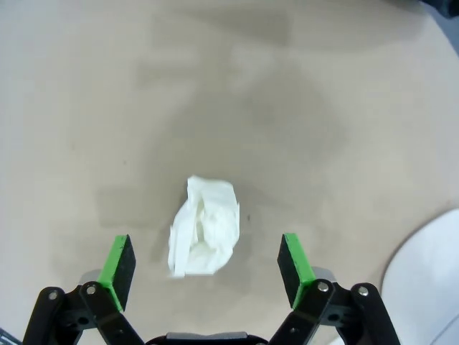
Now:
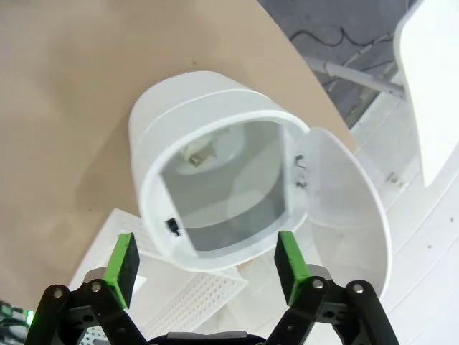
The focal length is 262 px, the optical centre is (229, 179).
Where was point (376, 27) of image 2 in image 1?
out of view
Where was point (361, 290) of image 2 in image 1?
on the gripper
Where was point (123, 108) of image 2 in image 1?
[386, 253]
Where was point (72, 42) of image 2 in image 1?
[353, 191]
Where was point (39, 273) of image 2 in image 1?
out of view
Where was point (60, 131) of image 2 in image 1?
hidden
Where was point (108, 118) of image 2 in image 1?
[370, 265]
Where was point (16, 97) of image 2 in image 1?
[265, 253]
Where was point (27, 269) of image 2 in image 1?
out of view
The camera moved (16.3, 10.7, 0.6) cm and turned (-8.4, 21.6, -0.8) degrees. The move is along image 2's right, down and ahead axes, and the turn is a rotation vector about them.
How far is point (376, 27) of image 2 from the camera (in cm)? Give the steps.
Same point in image 1: out of view, so can't triangulate
Depth ≈ 129.0 cm
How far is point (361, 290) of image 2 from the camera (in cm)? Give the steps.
Same point in image 1: it moves with the camera, so can't triangulate
Depth ≈ 8.8 cm
